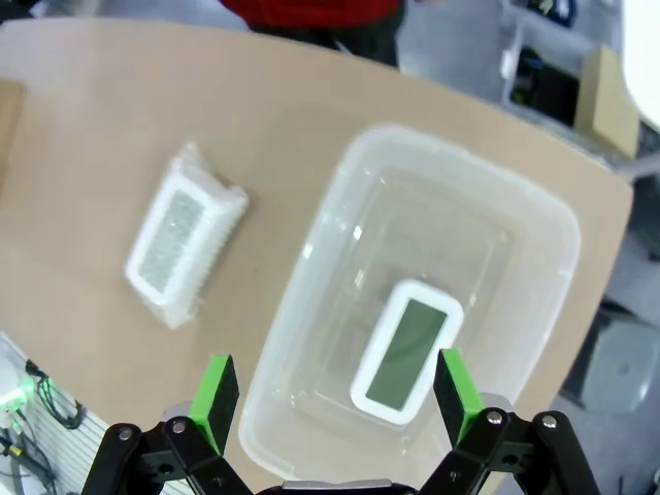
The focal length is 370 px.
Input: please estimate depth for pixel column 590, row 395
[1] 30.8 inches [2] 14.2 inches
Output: [1]
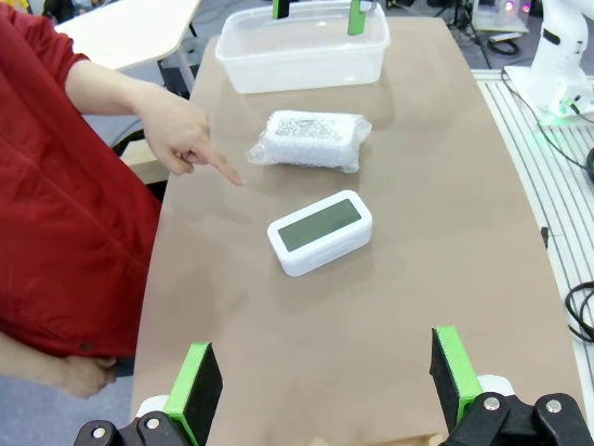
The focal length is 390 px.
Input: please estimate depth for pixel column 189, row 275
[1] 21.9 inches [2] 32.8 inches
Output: [1]
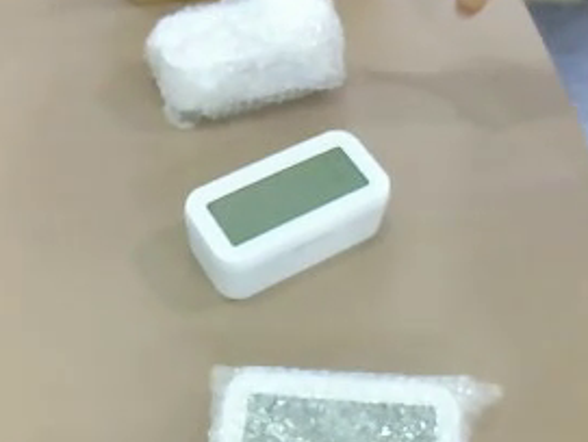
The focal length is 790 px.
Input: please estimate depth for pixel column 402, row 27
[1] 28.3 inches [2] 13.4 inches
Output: [1]
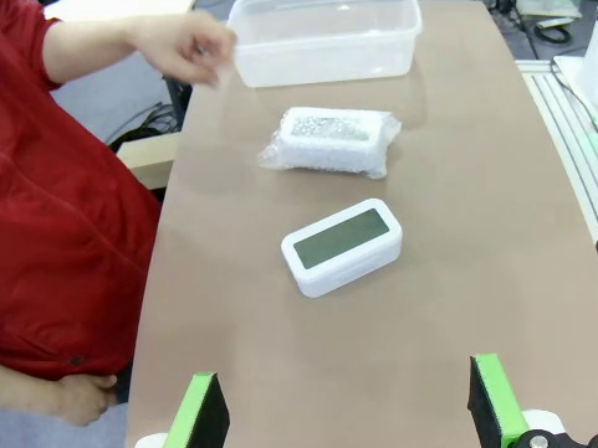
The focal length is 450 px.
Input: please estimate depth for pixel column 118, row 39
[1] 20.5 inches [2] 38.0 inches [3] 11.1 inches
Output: [1]
